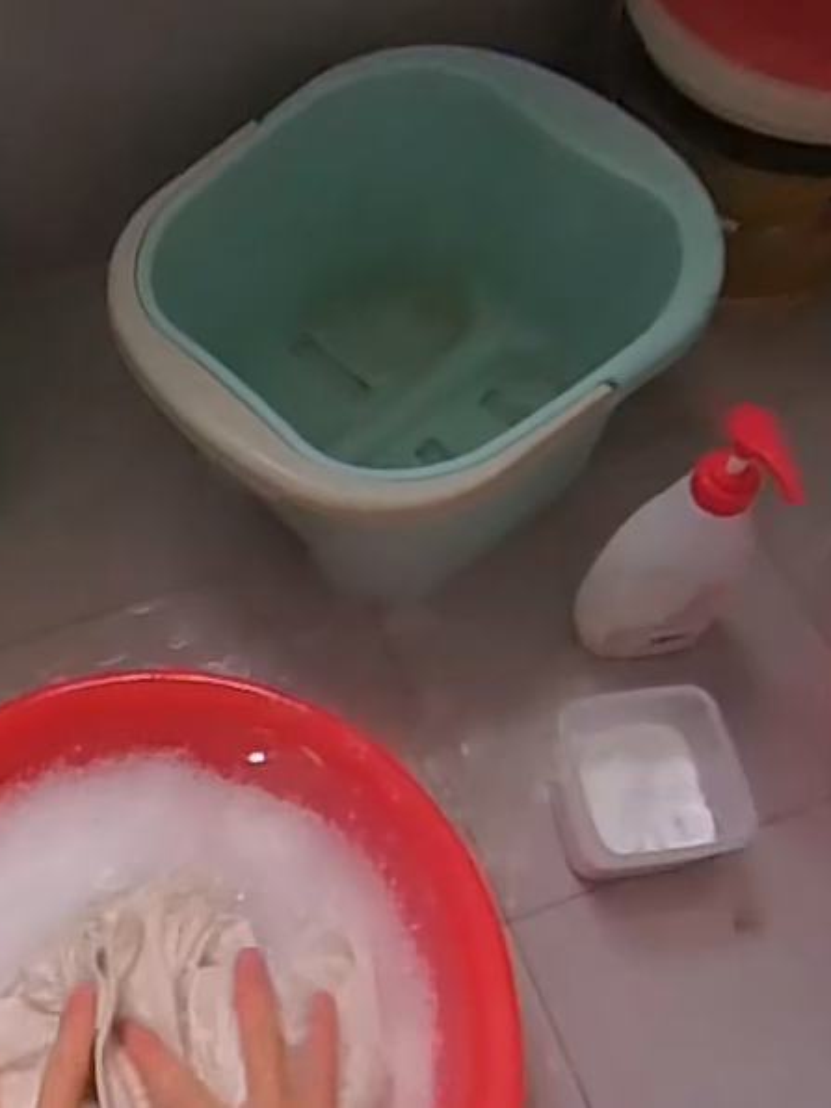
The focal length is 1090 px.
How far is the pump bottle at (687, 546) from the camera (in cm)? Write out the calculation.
Endpoints: (777, 418), (590, 652)
Physical size ~ 18.7 cm
Apparent size = sqrt((777 - 590)**2 + (652 - 418)**2) = 300 px
Distance = focal length * physical size / apparent size = 1090 * 18.7 / 300 = 67.9 cm
